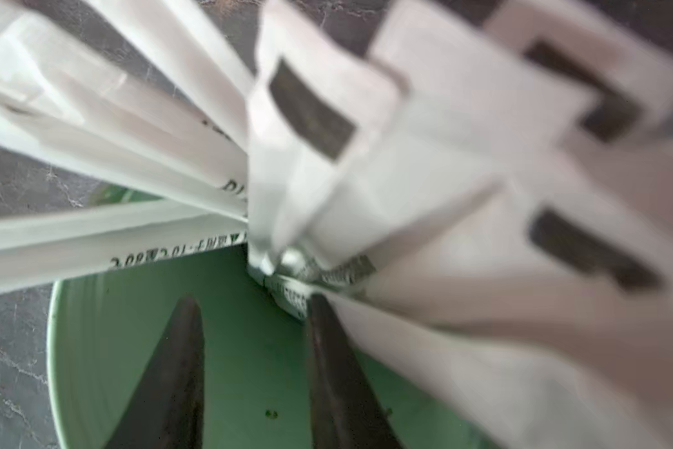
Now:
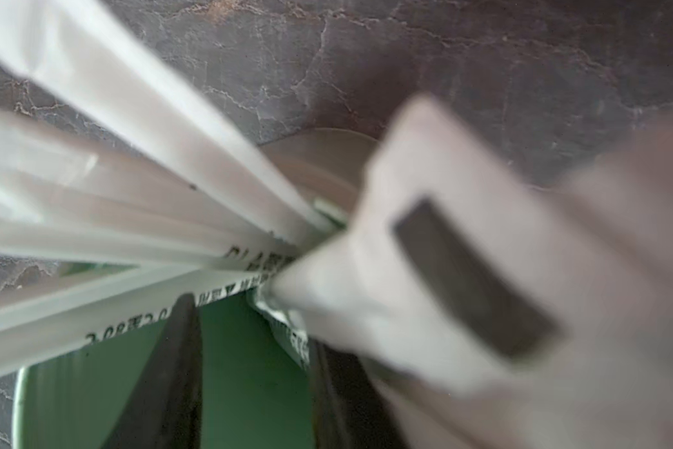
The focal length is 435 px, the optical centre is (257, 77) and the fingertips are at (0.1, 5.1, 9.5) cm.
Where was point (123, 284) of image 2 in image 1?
[144, 216]
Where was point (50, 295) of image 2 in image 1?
[86, 214]
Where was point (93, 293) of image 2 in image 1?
[120, 221]
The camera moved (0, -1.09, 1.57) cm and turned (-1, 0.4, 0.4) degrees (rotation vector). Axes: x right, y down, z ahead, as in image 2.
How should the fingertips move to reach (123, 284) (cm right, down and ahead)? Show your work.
In image 1: (144, 216)
Lens distortion: small
With the camera's turn undone = (144, 216) rotated by (1, -0.4, -0.4) degrees = (142, 209)
Parallax in y = 209 - 284 = -75 px
Pixels from centre = 209 - 77 = 132 px
Depth = (focal length × move down - pixels from centre × move ahead) / parallax = (435 × (-1.09) - 132 × 1.57) / (-75) = (-474.15 - 207.24) / (-75) = -681.39 / (-75) = 9.1 cm
Right of the camera ≈ -2.8 cm
Down from the camera ≈ 4.0 cm
From the fingertips = (right, down, depth) - fingertips = (-2.8, 4.0, 9.1) - (0.1, 5.1, 9.5) = (-2.9, -1.1, -0.4) cm
Between the fingers? maybe
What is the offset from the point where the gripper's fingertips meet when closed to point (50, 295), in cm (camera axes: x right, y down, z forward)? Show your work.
In image 1: (86, 214)
Lens distortion: small
With the camera's turn undone = (86, 214) rotated by (1, -0.4, -0.4) degrees = (84, 207)
Parallax in y = 207 - 295 = -88 px
Pixels from centre = 207 - 77 = 130 px
Depth = (focal length × move down - pixels from centre × move ahead) / parallax = (435 × (-1.09) - 130 × 1.57) / (-88) = (-474.15 - 204.1) / (-88) = -678.25 / (-88) = 7.7 cm
Right of the camera ≈ -3.7 cm
Down from the camera ≈ 3.6 cm
From the fingertips = (right, down, depth) - fingertips = (-3.7, 3.6, 7.7) - (0.1, 5.1, 9.5) = (-3.8, -1.5, -1.8) cm
Between the fingers? no
